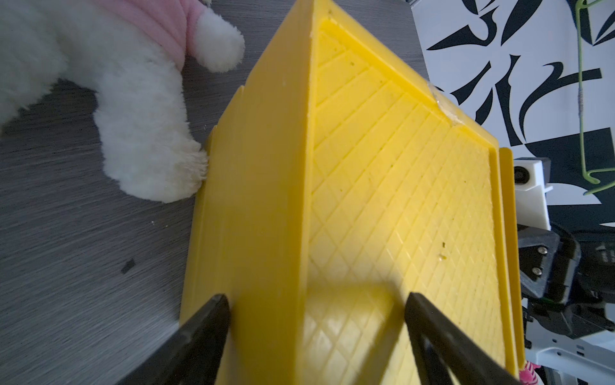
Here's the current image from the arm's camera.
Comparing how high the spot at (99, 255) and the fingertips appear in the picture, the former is higher.
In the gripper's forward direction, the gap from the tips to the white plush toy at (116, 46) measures 12.7 centimeters.
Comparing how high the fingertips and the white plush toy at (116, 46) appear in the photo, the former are lower.
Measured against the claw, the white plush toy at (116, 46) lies left.
